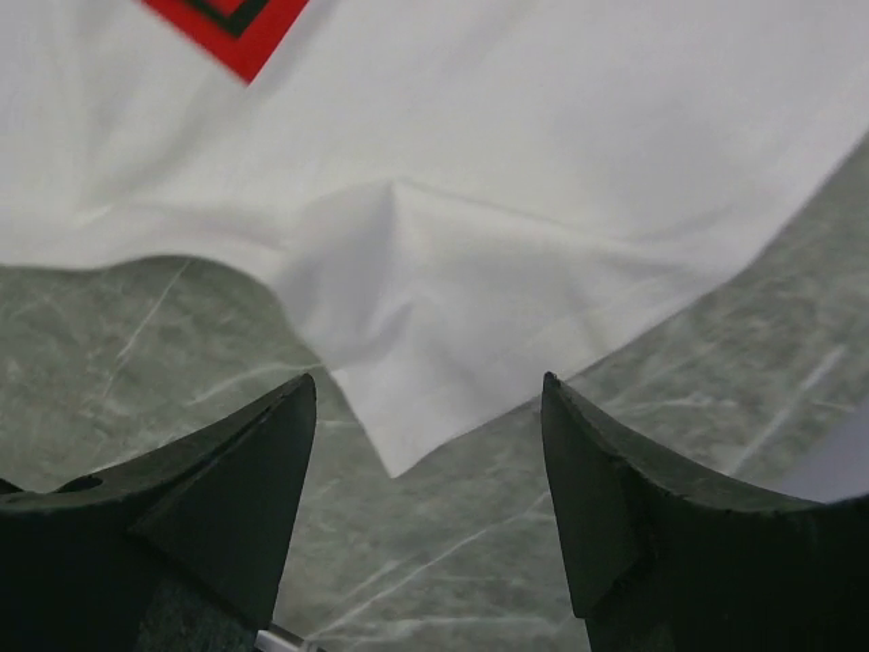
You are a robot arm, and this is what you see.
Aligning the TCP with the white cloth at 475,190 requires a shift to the right.
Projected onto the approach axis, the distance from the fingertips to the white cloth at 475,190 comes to 4 inches.
